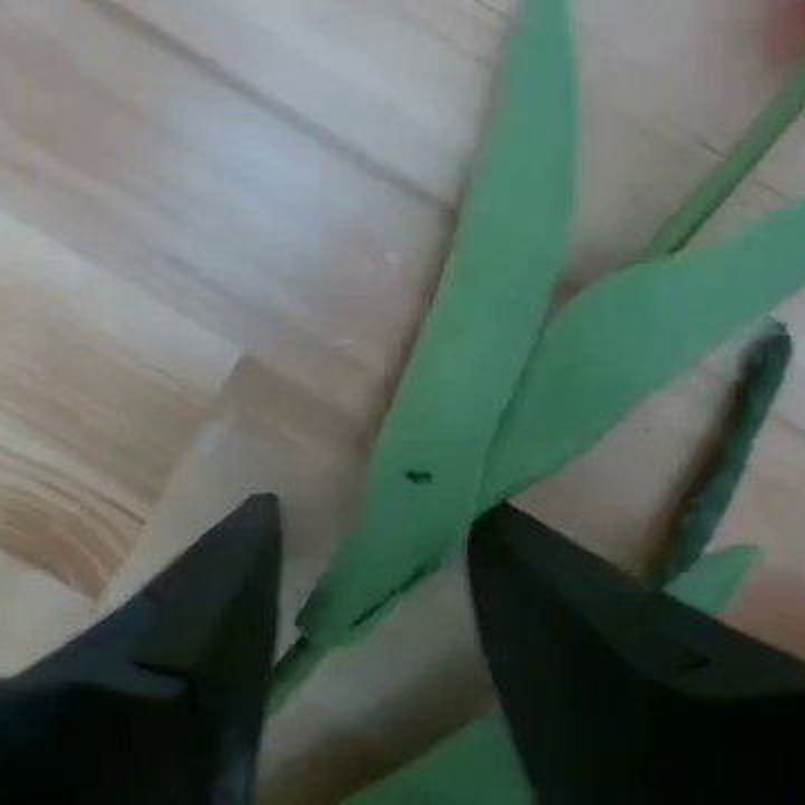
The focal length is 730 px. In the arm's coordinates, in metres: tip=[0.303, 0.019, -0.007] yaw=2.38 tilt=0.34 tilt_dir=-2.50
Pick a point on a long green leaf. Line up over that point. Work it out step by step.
Long green leaf: at (412, 484)
Going straight down, the gripper lands at: (374, 532)
Offset right in the image ≈ 0.004 m
Offset up in the image ≈ 0.008 m
Image right, in the arm's axes = (cos(yaw), sin(yaw)) = (cos(2.38), sin(2.38)) = (-0.724, 0.690)
Image up, in the arm's axes = (-sin(yaw), cos(yaw)) = (-0.690, -0.724)
Move = offset right × image right + offset up × image up = 0.004 × (-0.724, 0.690) + 0.008 × (-0.690, -0.724) = (-0.008, -0.003) m
Goal = tip + move = (0.303, 0.019) + (-0.008, -0.003) = (0.295, 0.016) m
Distance to move = √((-0.008)² + (-0.003)²) = 0.009 m
Lined up to begin with (within 0.02 m)? 0.009 < 0.02, so yes
